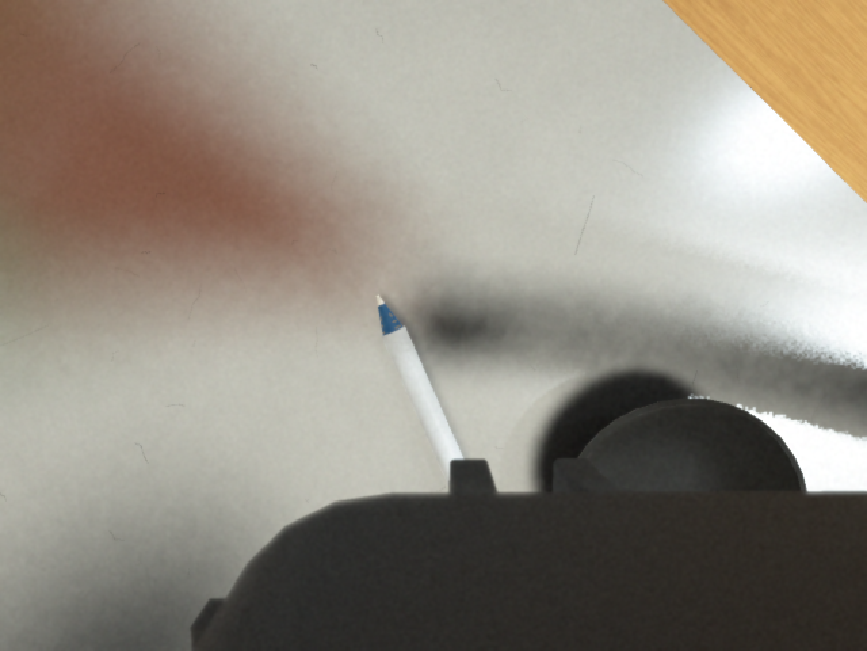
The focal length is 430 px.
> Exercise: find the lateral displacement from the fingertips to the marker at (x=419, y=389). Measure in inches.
From here, 1.1 inches left.
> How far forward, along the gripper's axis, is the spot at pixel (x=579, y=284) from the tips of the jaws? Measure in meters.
0.134 meters or so.
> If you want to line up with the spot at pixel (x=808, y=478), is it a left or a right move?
From what I can see, right.
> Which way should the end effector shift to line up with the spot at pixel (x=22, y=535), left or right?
Looks like left.
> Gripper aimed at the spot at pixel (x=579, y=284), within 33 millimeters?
Nope
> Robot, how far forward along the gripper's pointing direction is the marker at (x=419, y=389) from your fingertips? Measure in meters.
0.121 meters from the fingertips.
